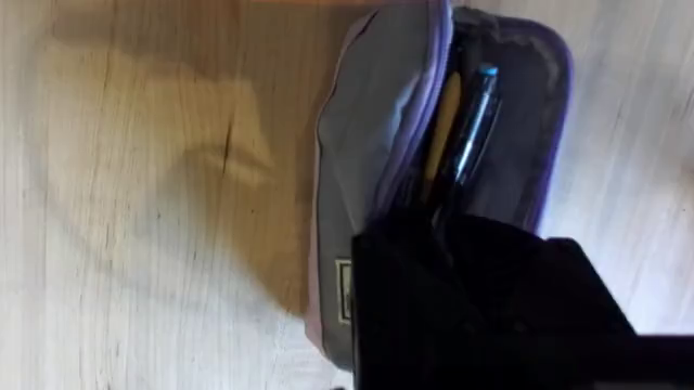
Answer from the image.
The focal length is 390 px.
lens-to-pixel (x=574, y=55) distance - 28 centimeters.
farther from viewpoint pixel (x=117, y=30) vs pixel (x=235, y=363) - Pixel (x=235, y=363).
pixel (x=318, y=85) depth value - 24 centimeters.
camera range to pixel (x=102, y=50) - 21 centimeters.
